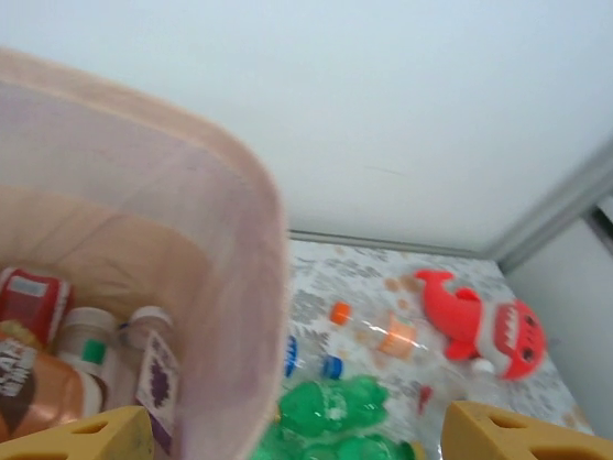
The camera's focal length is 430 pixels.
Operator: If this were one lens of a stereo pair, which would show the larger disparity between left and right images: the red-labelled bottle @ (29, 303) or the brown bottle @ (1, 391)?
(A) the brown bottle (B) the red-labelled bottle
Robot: (A) the brown bottle
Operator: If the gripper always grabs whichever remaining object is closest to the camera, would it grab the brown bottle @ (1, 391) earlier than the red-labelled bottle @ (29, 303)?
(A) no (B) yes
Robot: (B) yes
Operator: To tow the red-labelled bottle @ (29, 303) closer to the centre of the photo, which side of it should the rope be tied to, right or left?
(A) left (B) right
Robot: (B) right
